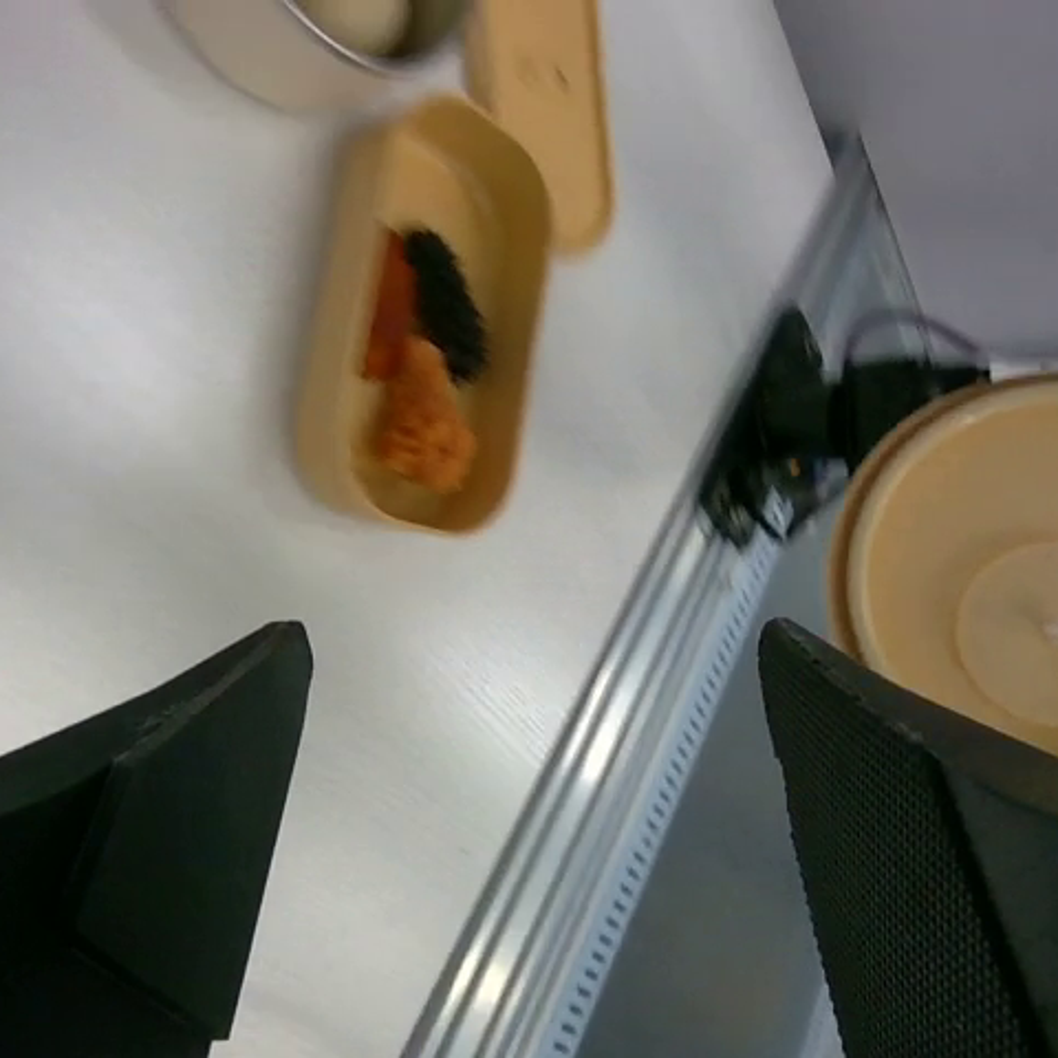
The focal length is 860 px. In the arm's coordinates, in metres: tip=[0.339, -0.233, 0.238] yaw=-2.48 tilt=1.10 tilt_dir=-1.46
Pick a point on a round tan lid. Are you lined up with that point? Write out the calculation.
Round tan lid: pixel (1006, 479)
Where the gripper would land if lowered straight down: (86, 582)
Error right in the image ≈ 0.163 m
Error up in the image ≈ 0.032 m
Image right, in the arm's axes = (cos(yaw), sin(yaw)) = (cos(-2.48), sin(-2.48)) = (-0.789, -0.614)
Image up, in the arm's axes = (-sin(yaw), cos(yaw)) = (0.614, -0.789)
Move = error right × image right + error up × image up = 0.163 × (-0.789, -0.614) + 0.032 × (0.614, -0.789) = (-0.109, -0.125) m
New position = tip + move = (0.339, -0.233) + (-0.109, -0.125) = (0.230, -0.358) m
Distance to move = √((-0.109)² + (-0.125)²) = 0.166 m
Lined up (within 0.02 m)? 0.166 ≥ 0.02, so no
